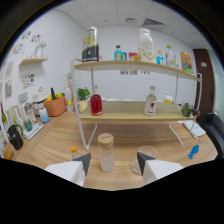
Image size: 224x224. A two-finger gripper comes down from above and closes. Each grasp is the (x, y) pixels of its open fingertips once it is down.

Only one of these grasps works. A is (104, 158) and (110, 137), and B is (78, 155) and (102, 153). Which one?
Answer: A

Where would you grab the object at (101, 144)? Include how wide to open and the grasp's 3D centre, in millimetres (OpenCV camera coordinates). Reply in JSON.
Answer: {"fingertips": [[94, 147], [117, 146]], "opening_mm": 59, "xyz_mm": [-16, 90, 215]}

